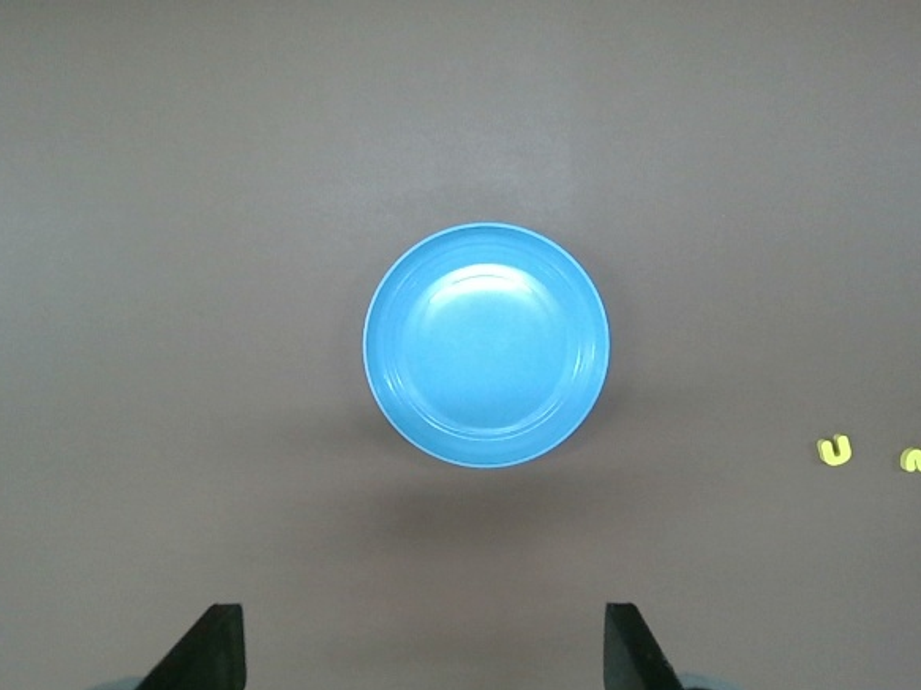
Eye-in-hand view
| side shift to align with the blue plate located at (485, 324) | Right by 2.7 cm |
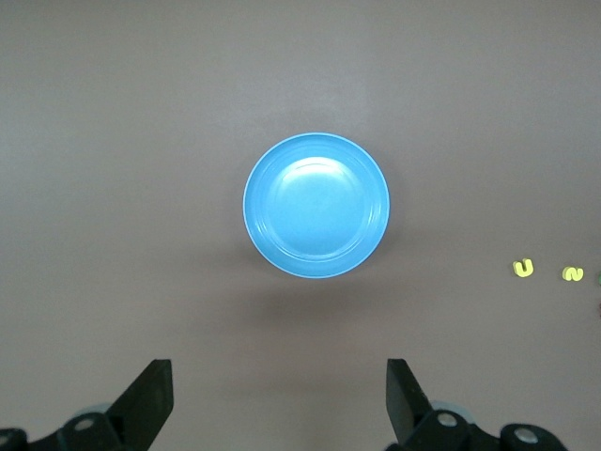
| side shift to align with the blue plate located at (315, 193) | Right by 2.7 cm |
